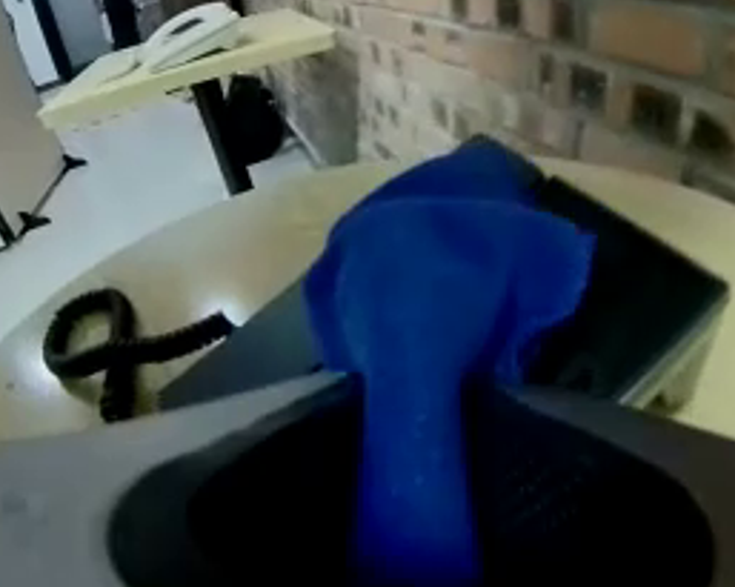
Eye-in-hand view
Q1. How far is it from the cloth seen at (433, 279) over to the surface at (570, 21)? (Unit: centimetres) No need to be exact. Just the number.
A1. 34

Q2. Locate a phone and estimate the distance from the camera (centimetres).
A2. (187, 35), 74 cm

